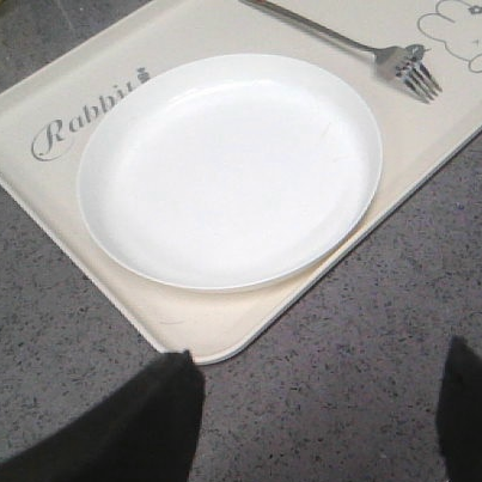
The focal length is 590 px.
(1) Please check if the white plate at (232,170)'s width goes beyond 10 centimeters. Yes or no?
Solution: Yes
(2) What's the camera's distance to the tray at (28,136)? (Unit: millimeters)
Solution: 404 millimeters
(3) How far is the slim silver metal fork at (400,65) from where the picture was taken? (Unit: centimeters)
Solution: 40.0 centimeters
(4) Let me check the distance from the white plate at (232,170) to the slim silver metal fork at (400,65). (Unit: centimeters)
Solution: 13.6 centimeters
